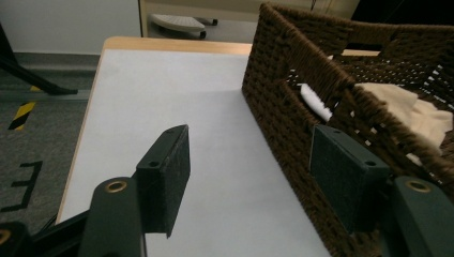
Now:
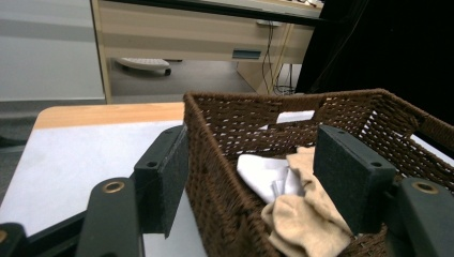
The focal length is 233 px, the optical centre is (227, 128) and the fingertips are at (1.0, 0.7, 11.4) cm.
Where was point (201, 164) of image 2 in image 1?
[280, 67]
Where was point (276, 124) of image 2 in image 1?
[342, 56]
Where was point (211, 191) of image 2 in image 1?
[291, 92]
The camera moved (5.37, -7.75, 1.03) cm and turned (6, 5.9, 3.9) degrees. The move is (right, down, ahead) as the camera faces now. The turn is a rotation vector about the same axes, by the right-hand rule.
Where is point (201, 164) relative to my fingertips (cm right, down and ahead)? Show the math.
Same point in image 1: (280, 67)
Lens distortion: small
Corrected for the turn = (280, 67) rotated by (-6, -5.9, -3.9) degrees = (251, 91)
Disparity in y = 91 - 164 = -73 px
Pixels from centre = 91 - 128 = -37 px
Depth = (focal length * move down - pixels from centre * move ahead) / disparity = (233 * (-7.75) - (-37) * 1.03) / (-73) = (-1805.75 - (-38.11)) / (-73) = -1767.64 / (-73) = 24.2 cm
Right of the camera = (x - centre x) * depth / focal length = (201 - 227) * 24.2 / 233 = -2.7 cm
Down from the camera = (y - centre y) * depth / focal length = (164 - 128) * 24.2 / 233 = 3.7 cm
From the fingertips = (right, down, depth) - fingertips = (-2.7, 3.7, 24.2) - (1.0, 0.7, 11.4) = (-3.7, 3.0, 12.8) cm
Would the fingertips close on that exact spot? no
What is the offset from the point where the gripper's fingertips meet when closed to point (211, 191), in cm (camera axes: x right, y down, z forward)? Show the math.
Same point in image 1: (291, 92)
Lens distortion: small
Corrected for the turn = (291, 92) rotated by (-6, -5.9, -3.9) degrees = (264, 114)
Disparity in y = 114 - 191 = -77 px
Pixels from centre = 114 - 128 = -14 px
Depth = (focal length * move down - pixels from centre * move ahead) / disparity = (233 * (-7.75) - (-14) * 1.03) / (-77) = (-1805.75 - (-14.42)) / (-77) = -1791.33 / (-77) = 23.3 cm
Right of the camera = (x - centre x) * depth / focal length = (211 - 227) * 23.3 / 233 = -1.6 cm
Down from the camera = (y - centre y) * depth / focal length = (191 - 128) * 23.3 / 233 = 6.3 cm
From the fingertips = (right, down, depth) - fingertips = (-1.6, 6.3, 23.3) - (1.0, 0.7, 11.4) = (-2.6, 5.6, 11.9) cm
Would the fingertips close on that exact spot? no
